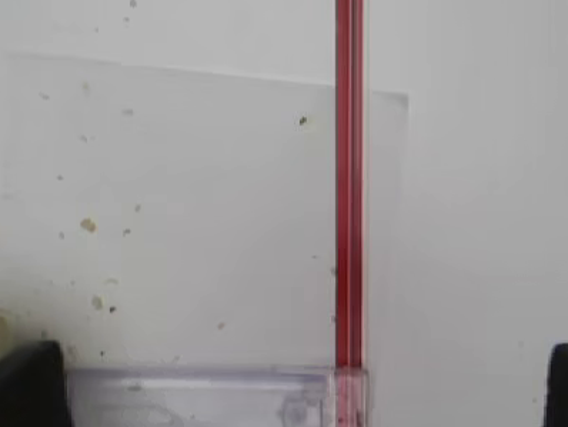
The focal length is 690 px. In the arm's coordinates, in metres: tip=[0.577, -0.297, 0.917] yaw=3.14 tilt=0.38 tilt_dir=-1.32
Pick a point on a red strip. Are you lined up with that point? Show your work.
Red strip: pixel (347, 317)
Going straight down, the gripper lands at: (342, 284)
Gap right in the image ~ 0.002 m
Gap up in the image ~ -0.012 m
Image right, in the arm's axes = (cos(yaw), sin(yaw)) = (cos(3.14), sin(3.14)) = (-1.000, 0.002)
Image up, in the arm's axes = (-sin(yaw), cos(yaw)) = (-0.002, -1.000)
Move = gap right * image right + gap up * image up = 0.002 * (-1.000, 0.002) + (-0.012) * (-0.002, -1.000) = (-0.002, 0.012) m
Target = tip + move = (0.577, -0.297) + (-0.002, 0.012) = (0.575, -0.285) m
Length of the move = sqrt((-0.002)**2 + 0.012**2) = 0.012 m
Lined up (within 0.02 m)? 0.012 < 0.02, so yes
